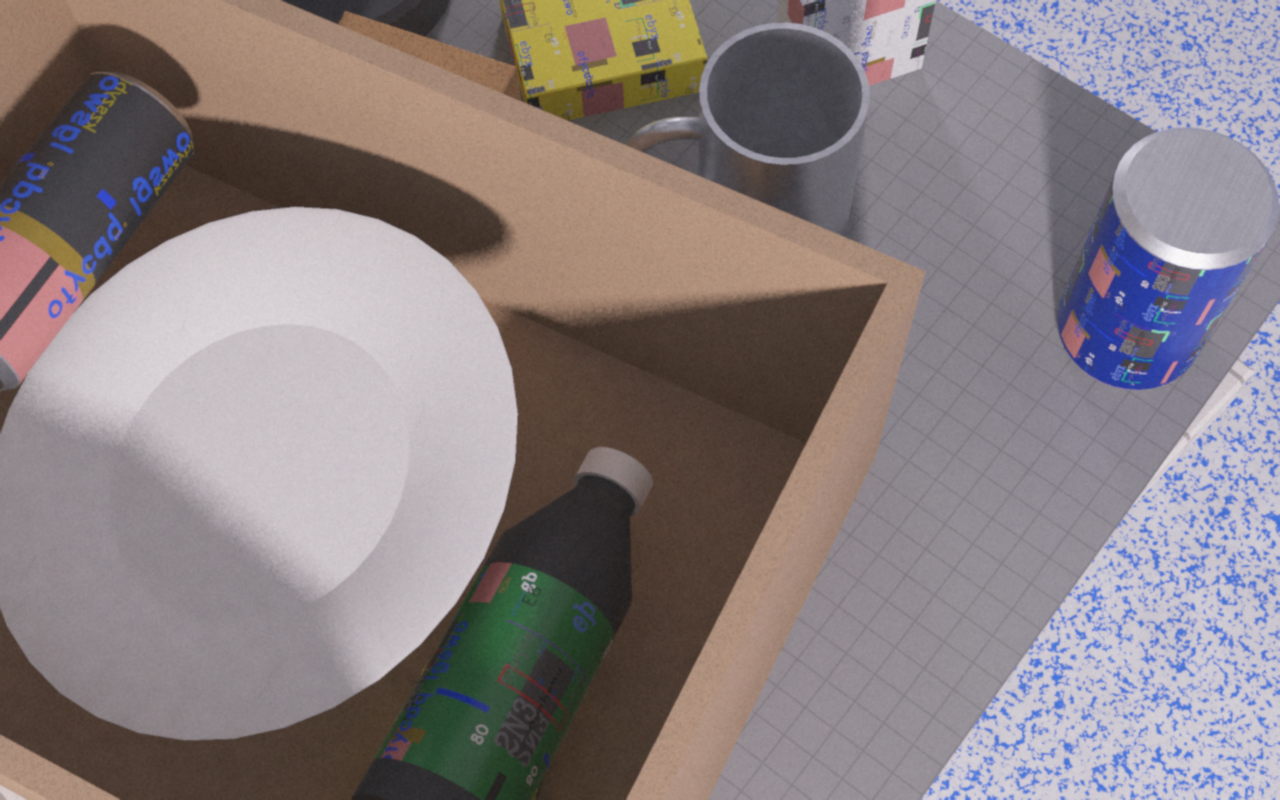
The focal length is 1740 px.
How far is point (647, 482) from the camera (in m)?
0.713
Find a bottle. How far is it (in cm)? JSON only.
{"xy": [519, 648], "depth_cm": 64.7}
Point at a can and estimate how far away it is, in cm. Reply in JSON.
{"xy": [1165, 256], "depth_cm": 68.6}
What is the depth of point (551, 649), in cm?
65.1
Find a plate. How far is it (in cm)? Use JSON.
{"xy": [253, 473], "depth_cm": 67.7}
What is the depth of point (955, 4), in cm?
200.7
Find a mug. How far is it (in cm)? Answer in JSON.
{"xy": [778, 116], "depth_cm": 80.3}
